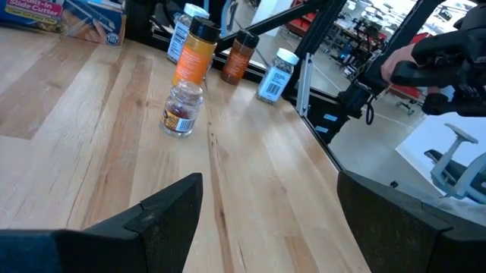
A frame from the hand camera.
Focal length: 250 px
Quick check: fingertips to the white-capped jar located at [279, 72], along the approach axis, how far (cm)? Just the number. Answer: 39.9
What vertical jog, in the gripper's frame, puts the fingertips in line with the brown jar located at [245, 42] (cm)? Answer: up: 6.8
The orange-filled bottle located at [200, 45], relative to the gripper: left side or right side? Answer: left
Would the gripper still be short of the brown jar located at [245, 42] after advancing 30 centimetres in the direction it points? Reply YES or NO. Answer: YES
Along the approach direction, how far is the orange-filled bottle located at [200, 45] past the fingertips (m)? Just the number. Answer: 0.296
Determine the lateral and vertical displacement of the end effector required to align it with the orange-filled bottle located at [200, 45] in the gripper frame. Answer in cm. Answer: left: 7.8, then up: 6.1
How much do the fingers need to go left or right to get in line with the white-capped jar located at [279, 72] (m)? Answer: right: 0.056
